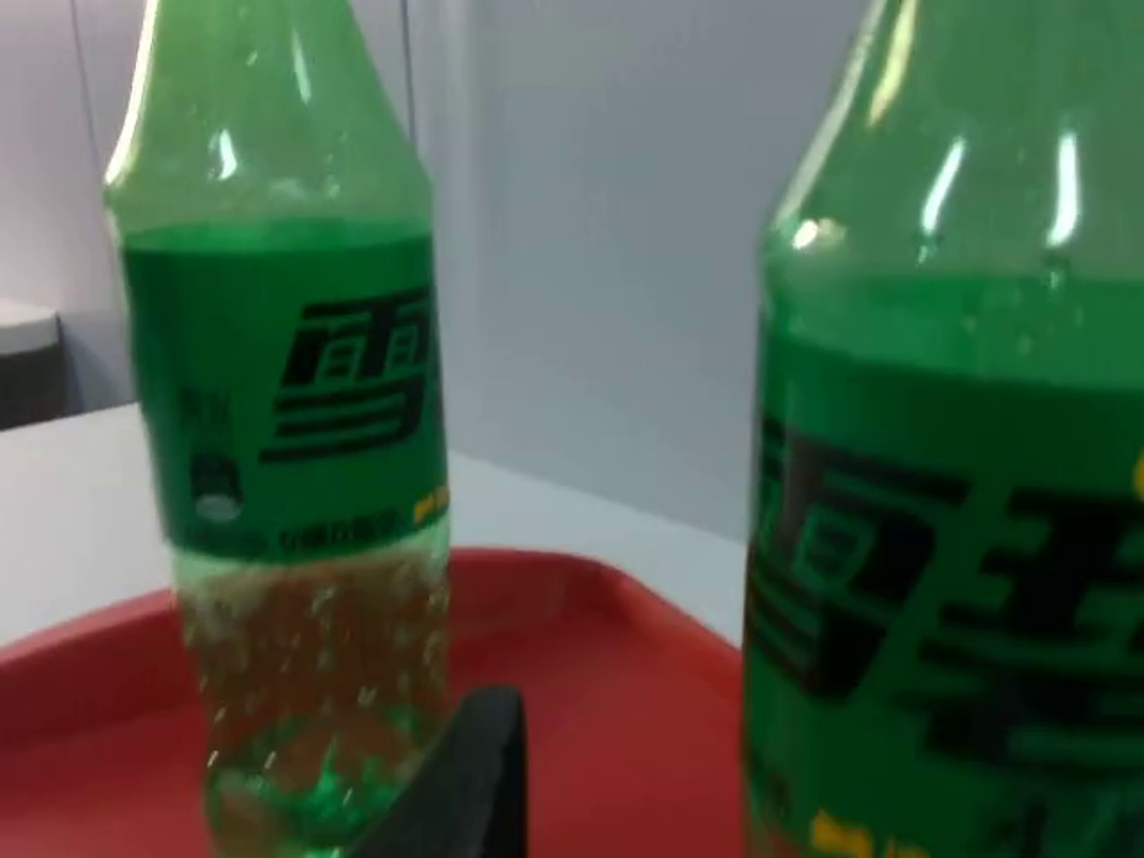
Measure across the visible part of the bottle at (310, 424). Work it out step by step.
Real size ≈ 5.6 cm
Edges: (148, 434), (441, 416)
Apparent size = √((441 - 148)² + (434 - 416)²) = 294 px
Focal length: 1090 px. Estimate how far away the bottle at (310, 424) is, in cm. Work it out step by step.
Depth = focal length · real size / apparent size = 1090 · 5.6 / 294 = 20.8 cm
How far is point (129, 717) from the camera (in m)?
0.330
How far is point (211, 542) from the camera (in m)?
0.207
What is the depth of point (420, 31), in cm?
52.8
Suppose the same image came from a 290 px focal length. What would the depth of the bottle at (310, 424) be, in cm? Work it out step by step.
Depth = focal length · real size / apparent size = 290 · 5.6 / 294 = 5.5 cm
